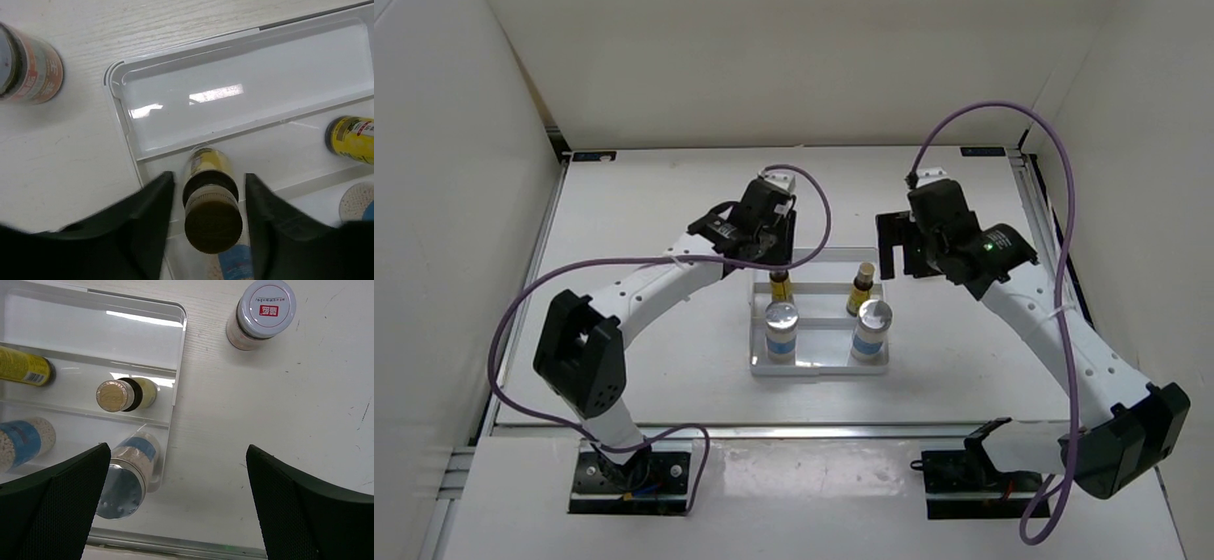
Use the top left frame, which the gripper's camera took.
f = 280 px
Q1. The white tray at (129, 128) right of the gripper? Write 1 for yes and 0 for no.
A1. 0

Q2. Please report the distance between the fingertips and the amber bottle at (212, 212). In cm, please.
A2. Approx. 2.5 centimetres

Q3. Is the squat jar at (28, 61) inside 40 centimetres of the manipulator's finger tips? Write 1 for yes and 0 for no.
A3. 1

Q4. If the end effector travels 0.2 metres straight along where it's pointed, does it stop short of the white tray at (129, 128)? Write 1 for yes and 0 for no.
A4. 0

